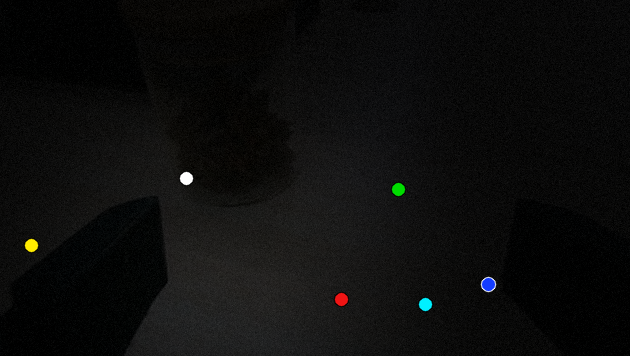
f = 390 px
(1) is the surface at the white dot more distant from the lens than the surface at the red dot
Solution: yes
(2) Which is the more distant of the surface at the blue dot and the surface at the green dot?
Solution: the surface at the green dot
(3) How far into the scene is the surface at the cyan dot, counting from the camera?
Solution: 5.6 inches
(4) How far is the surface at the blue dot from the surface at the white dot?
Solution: 5.3 inches
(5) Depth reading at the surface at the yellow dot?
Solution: 6.4 inches
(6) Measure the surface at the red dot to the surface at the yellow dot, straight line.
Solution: 5.3 inches
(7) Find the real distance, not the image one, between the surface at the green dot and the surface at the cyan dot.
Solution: 2.5 inches
